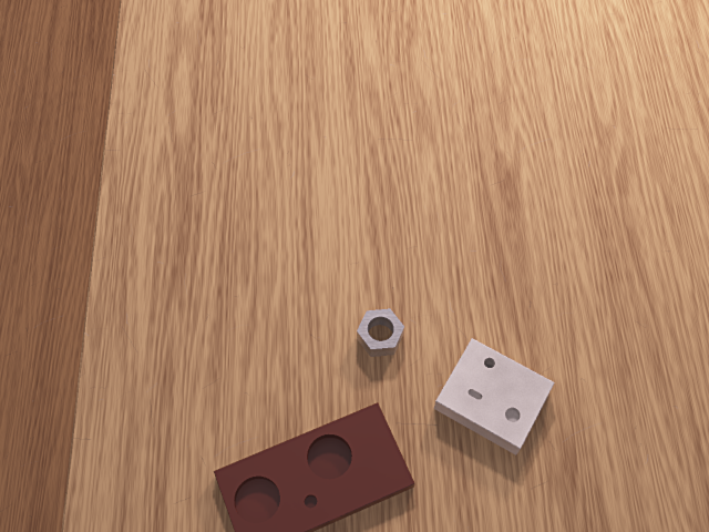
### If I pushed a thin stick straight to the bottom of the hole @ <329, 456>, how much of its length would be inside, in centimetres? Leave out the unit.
1

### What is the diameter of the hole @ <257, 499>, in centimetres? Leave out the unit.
3

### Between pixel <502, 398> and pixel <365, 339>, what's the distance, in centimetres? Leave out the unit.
11

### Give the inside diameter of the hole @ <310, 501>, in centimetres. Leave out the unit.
1

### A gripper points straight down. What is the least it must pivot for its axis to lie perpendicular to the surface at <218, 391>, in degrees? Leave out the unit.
0

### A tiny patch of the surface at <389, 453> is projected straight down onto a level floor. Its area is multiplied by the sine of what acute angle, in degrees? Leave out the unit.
90

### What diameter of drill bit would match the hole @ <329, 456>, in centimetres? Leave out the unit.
3

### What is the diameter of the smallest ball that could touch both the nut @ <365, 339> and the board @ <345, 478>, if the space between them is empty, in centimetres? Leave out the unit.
4

